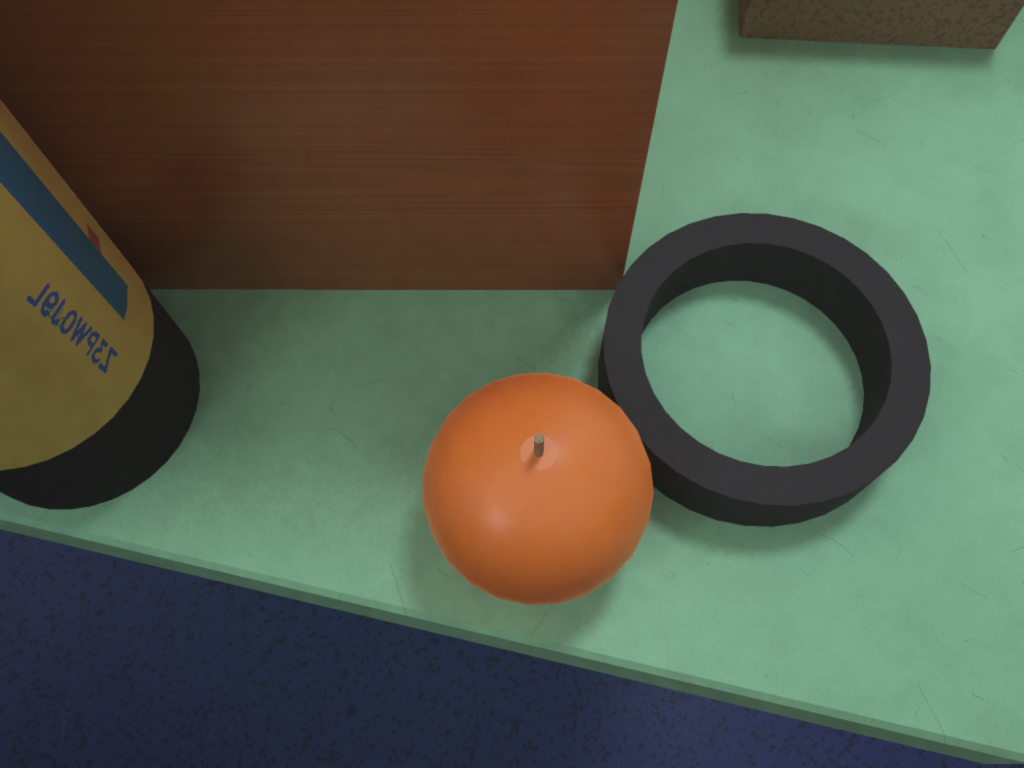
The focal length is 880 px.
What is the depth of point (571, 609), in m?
0.262
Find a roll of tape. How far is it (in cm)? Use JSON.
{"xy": [812, 279], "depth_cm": 29.1}
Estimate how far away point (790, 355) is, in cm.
29.4
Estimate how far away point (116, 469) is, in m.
0.264
